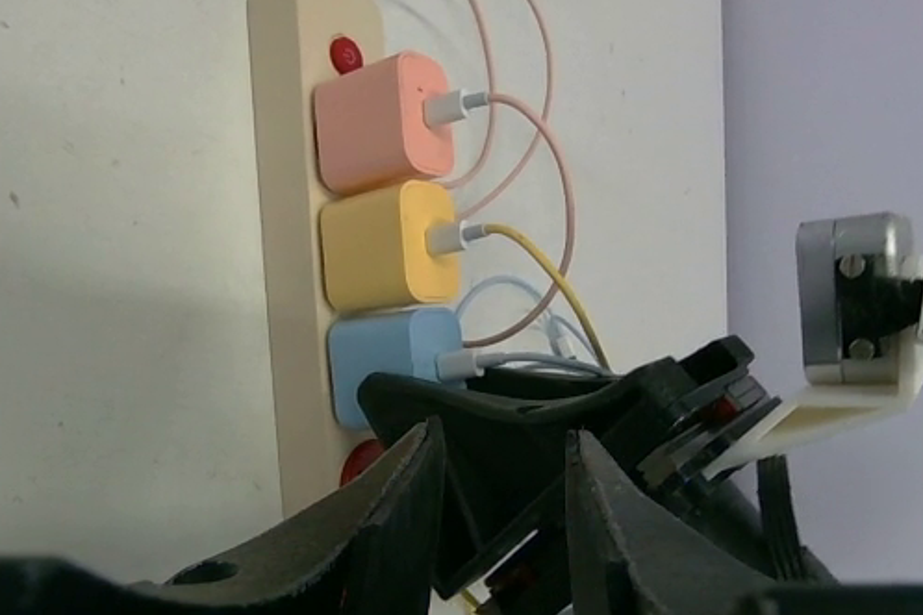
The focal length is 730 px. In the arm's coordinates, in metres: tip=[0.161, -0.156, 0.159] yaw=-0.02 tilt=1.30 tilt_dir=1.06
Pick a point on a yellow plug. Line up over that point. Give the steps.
Yellow plug: pixel (377, 260)
Where the gripper would land: (93, 440)
Gap right in the image ~ 0.059 m
Gap up in the image ~ 0.064 m
Image right, in the arm's axes = (cos(yaw), sin(yaw)) = (cos(-0.02), sin(-0.02)) = (1.000, -0.020)
Image up, in the arm's axes = (-sin(yaw), cos(yaw)) = (0.020, 1.000)
Move = gap right * image right + gap up * image up = 0.059 * (1.000, -0.020) + 0.064 * (0.020, 1.000) = (0.060, 0.063) m
Target = tip + move = (0.161, -0.156) + (0.060, 0.063) = (0.221, -0.093) m
Length of the move = sqrt(0.060**2 + 0.063**2) = 0.087 m
Lined up to begin with (within 0.02 m)? 0.087 >= 0.02, so no
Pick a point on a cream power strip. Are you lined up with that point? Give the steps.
Cream power strip: pixel (316, 26)
Where the gripper would land: (93, 440)
Gap right in the image ~ 0.051 m
Gap up in the image ~ 0.159 m
Image right, in the arm's axes = (cos(yaw), sin(yaw)) = (cos(-0.02), sin(-0.02)) = (1.000, -0.020)
Image up, in the arm's axes = (-sin(yaw), cos(yaw)) = (0.020, 1.000)
Move = gap right * image right + gap up * image up = 0.051 * (1.000, -0.020) + 0.159 * (0.020, 1.000) = (0.054, 0.158) m
Target = tip + move = (0.161, -0.156) + (0.054, 0.158) = (0.215, 0.002) m
Length of the move = sqrt(0.054**2 + 0.158**2) = 0.167 m
Lined up (within 0.02 m)? 0.167 >= 0.02, so no
